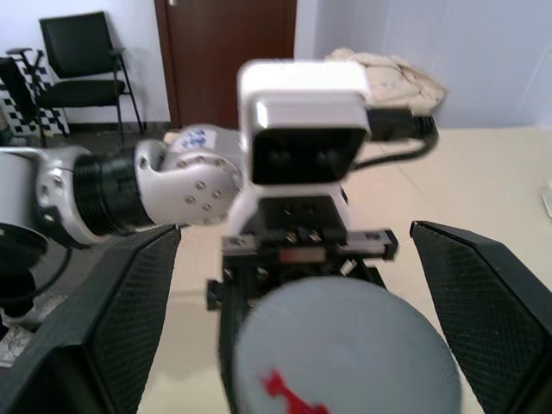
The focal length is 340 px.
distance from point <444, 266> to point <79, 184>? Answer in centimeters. Approximately 21.0 centimeters.
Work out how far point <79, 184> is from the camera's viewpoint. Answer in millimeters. Its depth is about 214 millimeters.
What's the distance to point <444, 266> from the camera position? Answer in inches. 3.3 inches, roughly.
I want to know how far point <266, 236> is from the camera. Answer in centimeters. Close to 13.5 centimeters.
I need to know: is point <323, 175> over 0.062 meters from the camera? yes
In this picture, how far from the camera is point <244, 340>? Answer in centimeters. Maybe 7.5 centimeters.
